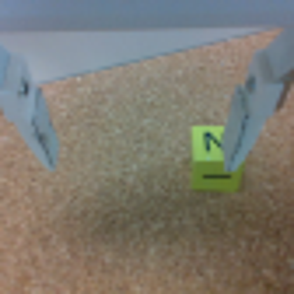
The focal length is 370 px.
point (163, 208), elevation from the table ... 0.0 in
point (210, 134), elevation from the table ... 1.4 in
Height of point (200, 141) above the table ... 1.4 in
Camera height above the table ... 9.2 in
